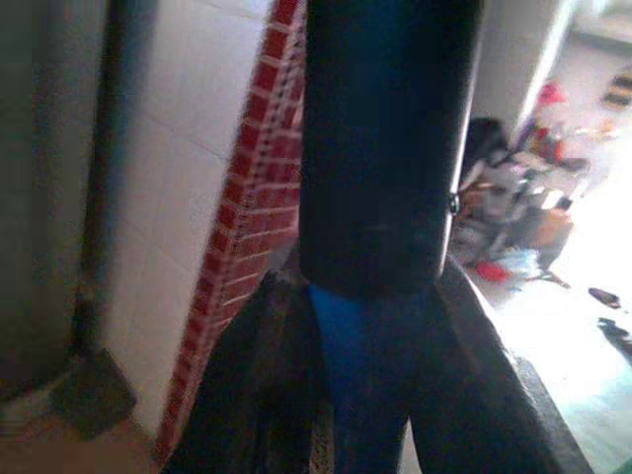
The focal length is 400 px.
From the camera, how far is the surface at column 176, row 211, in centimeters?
I'd say 81.5 centimeters.

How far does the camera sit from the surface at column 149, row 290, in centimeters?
Its depth is about 89.8 centimeters.

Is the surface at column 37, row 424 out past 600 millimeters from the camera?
yes

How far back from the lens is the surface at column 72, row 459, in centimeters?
Roughly 87.4 centimeters from the viewpoint.

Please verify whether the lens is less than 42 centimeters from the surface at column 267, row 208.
no

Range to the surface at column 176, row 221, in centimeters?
Close to 81.8 centimeters.

